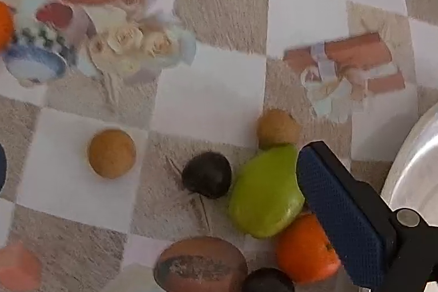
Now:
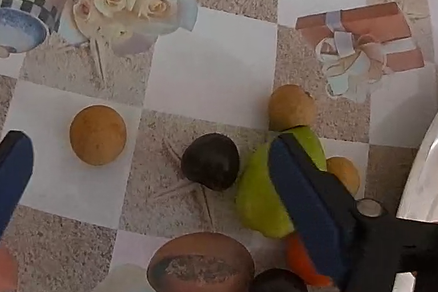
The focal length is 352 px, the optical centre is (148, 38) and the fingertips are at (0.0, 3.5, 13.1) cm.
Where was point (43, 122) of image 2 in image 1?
[64, 142]
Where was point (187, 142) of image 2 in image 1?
[187, 159]
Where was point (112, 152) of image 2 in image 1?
[124, 167]
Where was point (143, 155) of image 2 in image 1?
[149, 170]
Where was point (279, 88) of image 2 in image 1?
[267, 112]
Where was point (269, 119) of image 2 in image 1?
[259, 139]
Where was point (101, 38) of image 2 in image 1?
[113, 71]
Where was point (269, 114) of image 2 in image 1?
[258, 134]
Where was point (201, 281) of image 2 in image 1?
[200, 279]
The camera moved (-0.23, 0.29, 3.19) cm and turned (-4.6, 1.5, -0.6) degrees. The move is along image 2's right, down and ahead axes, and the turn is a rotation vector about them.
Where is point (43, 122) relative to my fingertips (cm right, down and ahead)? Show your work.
Same point in image 1: (64, 142)
Lens distortion: too large to triangulate
Depth ≈ 16.6 cm
Right of the camera ≈ -5.2 cm
Down from the camera ≈ 4.2 cm
Offset = (right, down, depth) - fingertips = (-5.2, 4.2, 16.6) - (0.0, 3.5, 13.1) = (-5.2, 0.7, 3.5) cm
Is that point where the fingertips would close? no
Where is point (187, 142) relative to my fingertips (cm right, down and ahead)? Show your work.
Same point in image 1: (187, 159)
Lens distortion: too large to triangulate
Depth ≈ 16.7 cm
Right of the camera ≈ 1.9 cm
Down from the camera ≈ 5.1 cm
Offset = (right, down, depth) - fingertips = (1.9, 5.1, 16.7) - (0.0, 3.5, 13.1) = (1.9, 1.6, 3.6) cm
Is that point where the fingertips would close? no
